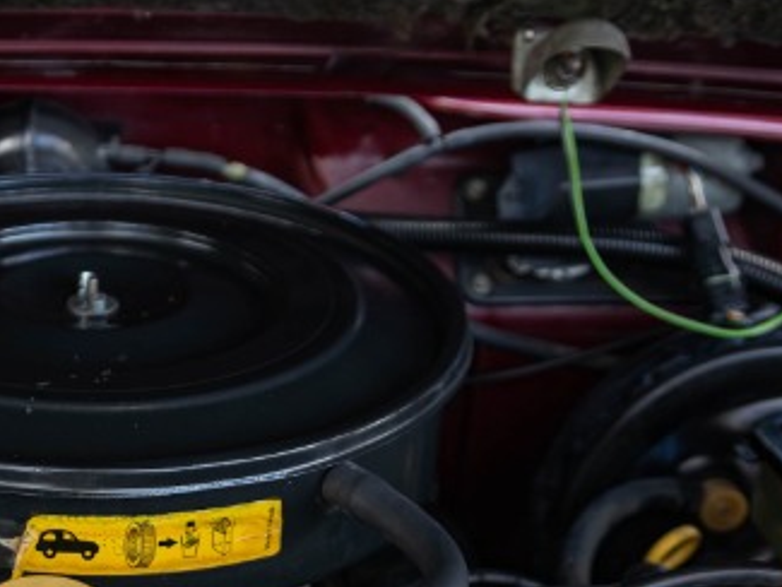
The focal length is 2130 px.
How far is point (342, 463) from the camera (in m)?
0.990
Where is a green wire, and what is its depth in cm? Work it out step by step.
Position in the image: (634, 294)
Opposite edges: (564, 155), (749, 338)
Apparent size = sqrt((749 - 564)**2 + (338 - 155)**2) = 260 px
Physical size ~ 14.9 cm
Distance from the camera = focal length * physical size / apparent size = 2130 * 14.9 / 260 = 122.1 cm
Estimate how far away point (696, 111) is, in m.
1.249
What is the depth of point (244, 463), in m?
0.967
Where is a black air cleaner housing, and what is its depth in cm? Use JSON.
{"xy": [95, 386], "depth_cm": 103.7}
